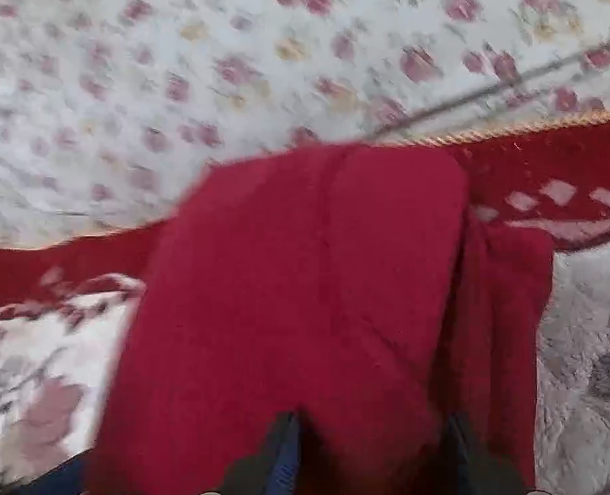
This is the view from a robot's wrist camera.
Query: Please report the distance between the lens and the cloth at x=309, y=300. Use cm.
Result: ~14.8 cm
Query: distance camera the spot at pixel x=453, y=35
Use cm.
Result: ~27.4 cm
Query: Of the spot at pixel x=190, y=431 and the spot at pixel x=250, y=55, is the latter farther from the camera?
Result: Yep
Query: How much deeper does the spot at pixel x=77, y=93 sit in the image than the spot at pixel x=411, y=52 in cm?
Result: ~12.7 cm
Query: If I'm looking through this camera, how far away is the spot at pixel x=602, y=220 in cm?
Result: ~20.1 cm
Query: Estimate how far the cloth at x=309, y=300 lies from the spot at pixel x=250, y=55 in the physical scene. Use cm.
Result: ~27.0 cm
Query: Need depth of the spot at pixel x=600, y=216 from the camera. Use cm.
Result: ~20.5 cm
